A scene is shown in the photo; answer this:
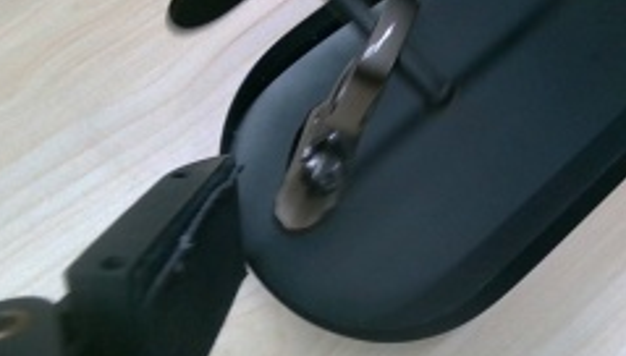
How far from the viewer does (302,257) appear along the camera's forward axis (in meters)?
0.271

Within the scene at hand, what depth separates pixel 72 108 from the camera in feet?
0.904

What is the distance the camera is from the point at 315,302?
269mm

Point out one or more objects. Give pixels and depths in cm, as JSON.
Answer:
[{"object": "tray", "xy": [564, 35], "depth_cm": 29.3}]

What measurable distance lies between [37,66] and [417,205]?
0.189 metres

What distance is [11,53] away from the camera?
10.93 inches

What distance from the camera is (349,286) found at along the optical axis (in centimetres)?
27.0

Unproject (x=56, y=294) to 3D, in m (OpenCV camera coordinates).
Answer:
(-0.109, 0.050, 0.264)

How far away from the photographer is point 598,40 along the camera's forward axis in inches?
11.60

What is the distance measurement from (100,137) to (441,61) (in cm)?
16.8

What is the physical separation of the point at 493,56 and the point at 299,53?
10.2 cm

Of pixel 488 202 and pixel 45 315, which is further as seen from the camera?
pixel 488 202

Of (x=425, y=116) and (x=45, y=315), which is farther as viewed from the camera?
(x=425, y=116)

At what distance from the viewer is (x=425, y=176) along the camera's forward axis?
27.9 centimetres

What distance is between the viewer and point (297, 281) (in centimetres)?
26.9

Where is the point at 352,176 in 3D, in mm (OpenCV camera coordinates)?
(20, -1, 277)

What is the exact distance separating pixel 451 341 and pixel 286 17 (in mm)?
180
